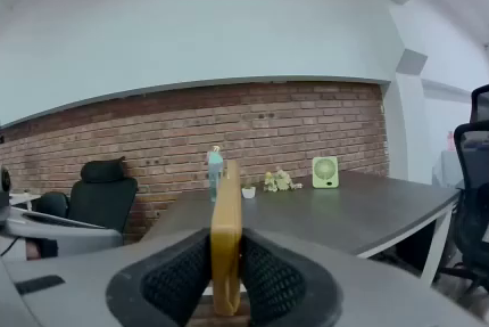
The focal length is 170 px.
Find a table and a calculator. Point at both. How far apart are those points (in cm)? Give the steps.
Table: at (357, 207), depth ≈ 51.0 cm
Calculator: at (226, 226), depth ≈ 9.2 cm
Offset across the image ≈ 47.7 cm
Depth offset = 51.0 − 9.2 = 41.8 cm
Straight-line distance = √(offset across the image² + depth offset²) = √(47.7² + 41.8²) = 63.4 cm
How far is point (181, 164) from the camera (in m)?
1.080
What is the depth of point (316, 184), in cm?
83.6
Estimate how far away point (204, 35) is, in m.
0.956
